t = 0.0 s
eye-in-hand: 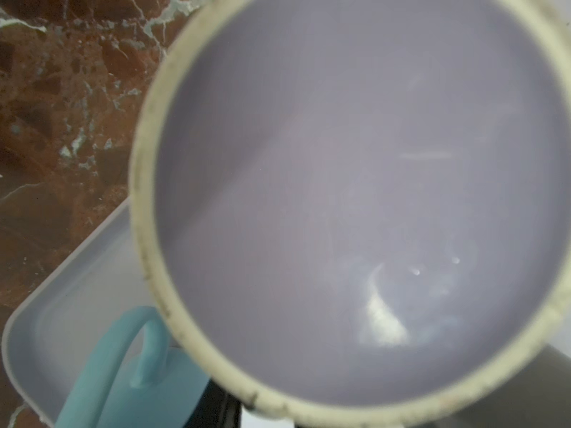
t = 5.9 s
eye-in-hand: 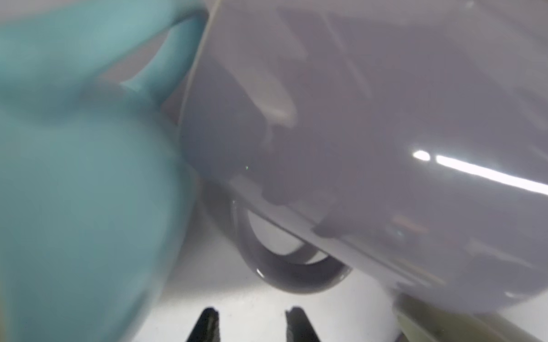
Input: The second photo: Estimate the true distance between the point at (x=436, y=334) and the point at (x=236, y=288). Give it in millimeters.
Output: 78
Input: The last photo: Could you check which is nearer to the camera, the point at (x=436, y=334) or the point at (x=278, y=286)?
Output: point at (x=436, y=334)
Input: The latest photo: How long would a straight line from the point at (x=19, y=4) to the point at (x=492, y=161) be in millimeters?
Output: 165
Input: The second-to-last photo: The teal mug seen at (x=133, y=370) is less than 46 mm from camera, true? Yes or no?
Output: no
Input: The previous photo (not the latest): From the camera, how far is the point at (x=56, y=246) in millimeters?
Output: 130
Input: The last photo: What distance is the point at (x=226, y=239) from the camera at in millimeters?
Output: 138
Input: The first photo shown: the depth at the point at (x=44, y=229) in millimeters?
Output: 129
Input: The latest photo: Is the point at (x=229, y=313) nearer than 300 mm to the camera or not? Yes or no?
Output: yes
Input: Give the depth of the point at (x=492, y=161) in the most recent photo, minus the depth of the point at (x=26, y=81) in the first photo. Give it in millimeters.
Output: -56
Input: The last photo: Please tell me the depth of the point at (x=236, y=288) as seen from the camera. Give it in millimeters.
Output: 142
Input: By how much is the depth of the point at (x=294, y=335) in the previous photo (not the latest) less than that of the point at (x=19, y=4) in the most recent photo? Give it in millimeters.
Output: 66
